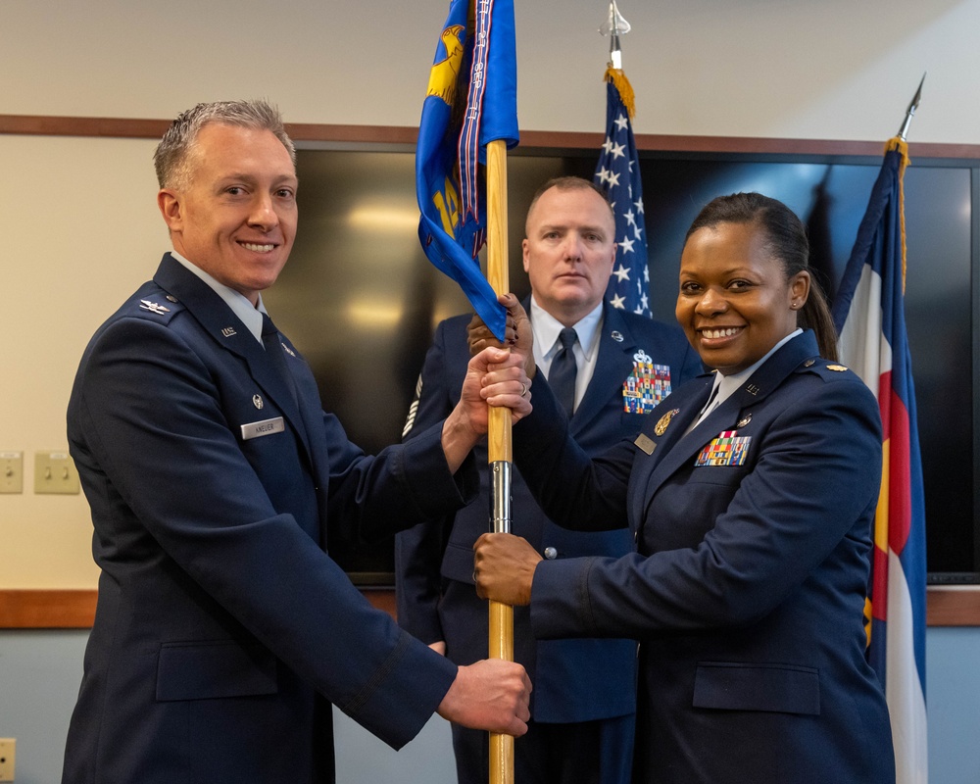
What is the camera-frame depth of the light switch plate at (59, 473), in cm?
304.3
